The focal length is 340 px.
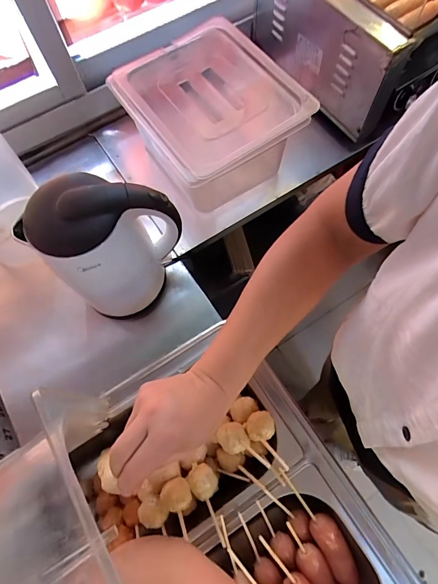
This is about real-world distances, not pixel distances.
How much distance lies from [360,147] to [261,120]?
0.289 meters

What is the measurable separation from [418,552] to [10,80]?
5.846 feet

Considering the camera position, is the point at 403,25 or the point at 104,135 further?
the point at 104,135

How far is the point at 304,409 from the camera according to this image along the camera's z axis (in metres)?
1.224

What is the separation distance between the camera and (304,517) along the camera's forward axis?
0.399 m

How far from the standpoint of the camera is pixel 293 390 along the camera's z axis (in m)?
1.391

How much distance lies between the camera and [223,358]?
348 millimetres

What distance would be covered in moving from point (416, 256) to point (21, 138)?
82.1 cm

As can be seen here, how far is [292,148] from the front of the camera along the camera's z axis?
79.7 cm

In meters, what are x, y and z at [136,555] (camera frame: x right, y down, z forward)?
(-0.072, 0.229, 0.298)

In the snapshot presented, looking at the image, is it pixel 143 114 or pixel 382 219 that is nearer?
pixel 382 219

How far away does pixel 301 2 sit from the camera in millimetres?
748

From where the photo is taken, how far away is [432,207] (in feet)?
0.860

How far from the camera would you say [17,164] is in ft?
2.034

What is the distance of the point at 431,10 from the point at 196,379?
799mm

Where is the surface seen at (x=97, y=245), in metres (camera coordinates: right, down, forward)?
(-0.157, -0.060, 0.445)

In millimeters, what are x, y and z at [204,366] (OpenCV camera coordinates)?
(-15, 76, 354)

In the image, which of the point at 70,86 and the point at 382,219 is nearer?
the point at 382,219

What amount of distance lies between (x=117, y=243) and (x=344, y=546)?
18.69 inches

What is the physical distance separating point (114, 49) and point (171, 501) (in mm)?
882

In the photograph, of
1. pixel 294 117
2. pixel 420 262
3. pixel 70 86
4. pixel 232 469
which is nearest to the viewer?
pixel 420 262

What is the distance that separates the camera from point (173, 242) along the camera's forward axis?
58.4 cm

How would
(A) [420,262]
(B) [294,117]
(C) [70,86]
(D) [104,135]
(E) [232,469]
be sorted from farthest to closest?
(D) [104,135]
(C) [70,86]
(B) [294,117]
(E) [232,469]
(A) [420,262]
